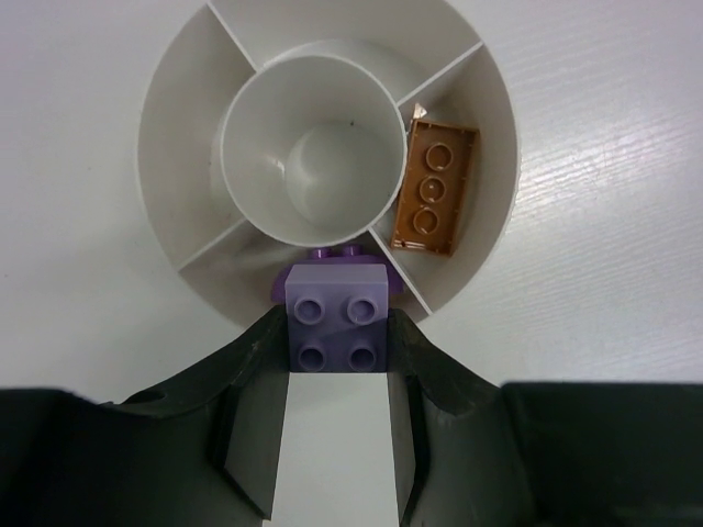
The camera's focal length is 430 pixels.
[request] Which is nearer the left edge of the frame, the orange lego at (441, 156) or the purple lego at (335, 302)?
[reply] The purple lego.
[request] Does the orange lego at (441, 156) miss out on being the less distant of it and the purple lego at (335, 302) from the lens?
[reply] Yes.
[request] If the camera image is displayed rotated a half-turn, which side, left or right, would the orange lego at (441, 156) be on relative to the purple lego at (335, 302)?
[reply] Left.
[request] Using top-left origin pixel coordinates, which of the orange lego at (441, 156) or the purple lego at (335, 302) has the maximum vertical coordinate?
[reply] The purple lego.
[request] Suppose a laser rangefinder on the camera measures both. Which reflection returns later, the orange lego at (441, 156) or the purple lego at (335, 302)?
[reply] The orange lego.
